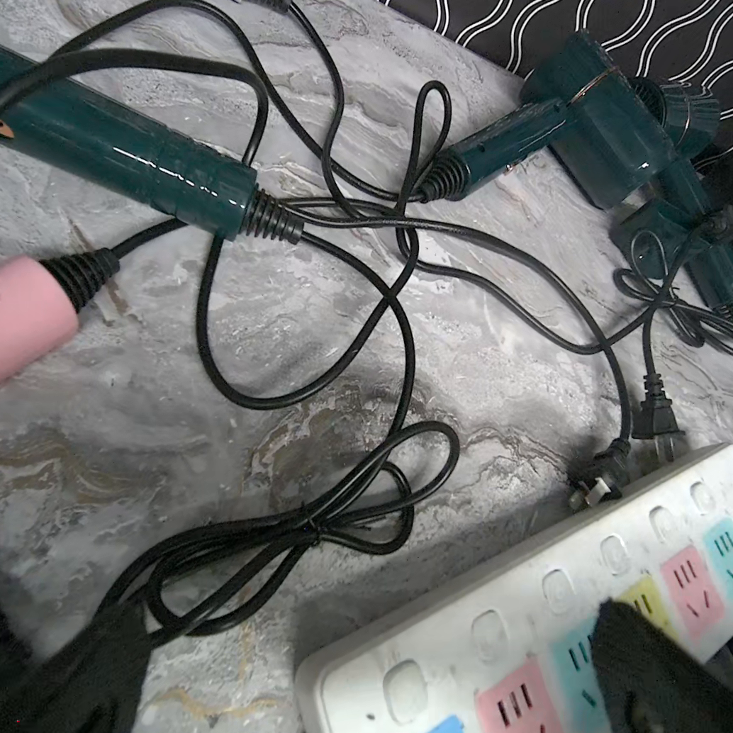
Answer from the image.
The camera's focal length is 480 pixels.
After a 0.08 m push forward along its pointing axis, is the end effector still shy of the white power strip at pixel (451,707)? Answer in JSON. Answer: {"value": false}
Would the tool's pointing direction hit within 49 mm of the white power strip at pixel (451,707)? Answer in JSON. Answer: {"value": false}
